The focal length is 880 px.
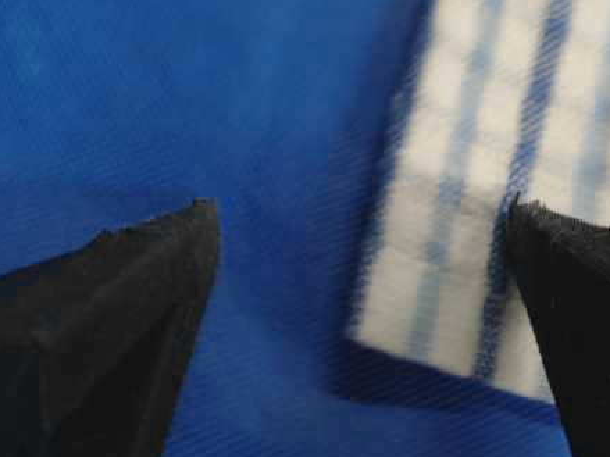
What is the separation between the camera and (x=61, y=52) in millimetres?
170

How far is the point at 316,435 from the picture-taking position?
16.2 cm

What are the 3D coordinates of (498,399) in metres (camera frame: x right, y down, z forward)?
(0.036, 0.032, 0.163)

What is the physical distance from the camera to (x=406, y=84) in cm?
16.9

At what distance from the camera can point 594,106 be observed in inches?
6.66

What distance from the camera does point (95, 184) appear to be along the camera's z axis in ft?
0.550

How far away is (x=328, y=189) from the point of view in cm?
16.8

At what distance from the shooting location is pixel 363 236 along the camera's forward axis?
0.168m

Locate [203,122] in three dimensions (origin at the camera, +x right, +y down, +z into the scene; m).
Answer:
(-0.019, -0.020, 0.170)

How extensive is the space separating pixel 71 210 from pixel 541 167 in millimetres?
89

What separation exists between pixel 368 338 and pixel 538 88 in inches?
2.29

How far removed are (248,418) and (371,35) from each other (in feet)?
0.252

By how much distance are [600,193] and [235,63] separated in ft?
0.245

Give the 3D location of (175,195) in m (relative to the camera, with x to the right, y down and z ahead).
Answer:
(-0.024, -0.006, 0.168)

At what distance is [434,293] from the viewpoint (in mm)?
163

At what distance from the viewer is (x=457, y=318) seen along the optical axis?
0.534ft

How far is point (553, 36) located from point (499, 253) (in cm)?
4.4

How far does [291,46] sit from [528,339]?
72mm
